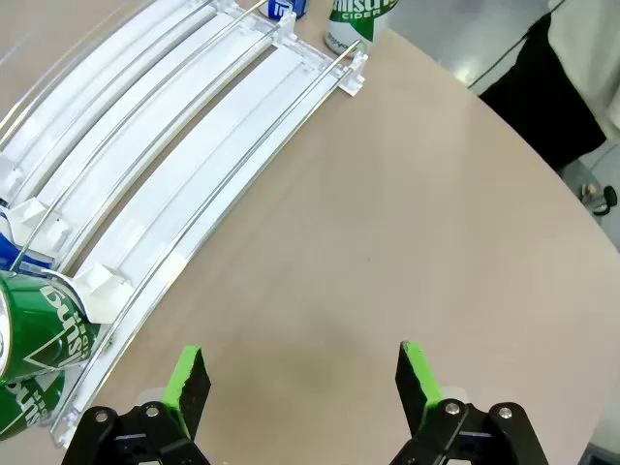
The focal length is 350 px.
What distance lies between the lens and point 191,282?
244 millimetres

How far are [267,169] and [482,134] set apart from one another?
21.8cm

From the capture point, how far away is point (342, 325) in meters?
0.26

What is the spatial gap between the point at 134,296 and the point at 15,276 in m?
0.10

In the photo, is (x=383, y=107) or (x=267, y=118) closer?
(x=267, y=118)

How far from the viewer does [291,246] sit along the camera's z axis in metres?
0.26

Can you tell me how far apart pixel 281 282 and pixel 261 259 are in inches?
0.89

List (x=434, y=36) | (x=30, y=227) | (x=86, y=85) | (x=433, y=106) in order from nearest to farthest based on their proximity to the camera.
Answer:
(x=30, y=227)
(x=86, y=85)
(x=433, y=106)
(x=434, y=36)

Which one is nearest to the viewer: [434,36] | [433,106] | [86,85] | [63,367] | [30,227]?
[63,367]

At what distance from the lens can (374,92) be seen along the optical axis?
0.30 m

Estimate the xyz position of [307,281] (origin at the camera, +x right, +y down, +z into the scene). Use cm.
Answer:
(-0.2, 3.0, 25.8)

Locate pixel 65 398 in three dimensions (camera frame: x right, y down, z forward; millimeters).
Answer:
(-177, 114, 192)

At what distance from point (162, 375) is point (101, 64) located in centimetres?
27.6

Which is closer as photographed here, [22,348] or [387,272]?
[22,348]

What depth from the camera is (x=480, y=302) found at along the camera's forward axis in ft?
0.92

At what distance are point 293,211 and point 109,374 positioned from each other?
0.19 metres

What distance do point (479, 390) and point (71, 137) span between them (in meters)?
0.41

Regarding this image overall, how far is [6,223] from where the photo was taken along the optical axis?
0.533 feet

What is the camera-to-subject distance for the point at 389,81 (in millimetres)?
307

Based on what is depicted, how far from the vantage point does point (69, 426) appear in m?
0.20

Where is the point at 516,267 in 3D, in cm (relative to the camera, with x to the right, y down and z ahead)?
(19.5, 2.6, 29.4)

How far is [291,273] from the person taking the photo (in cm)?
25.8
